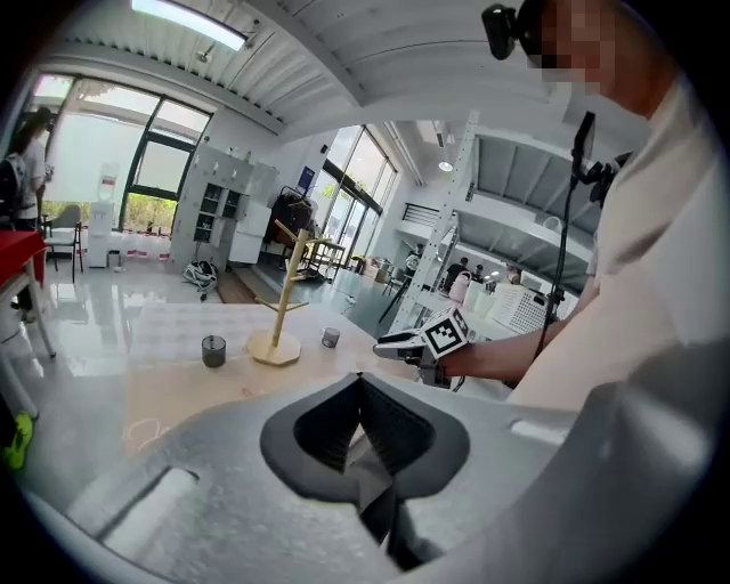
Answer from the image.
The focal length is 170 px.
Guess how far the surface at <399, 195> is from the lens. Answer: approximately 20.3 ft
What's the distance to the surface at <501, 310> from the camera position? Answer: approximately 2.5 ft
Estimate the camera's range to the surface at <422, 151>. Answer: approximately 16.7 ft
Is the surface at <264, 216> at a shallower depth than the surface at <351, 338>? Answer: no
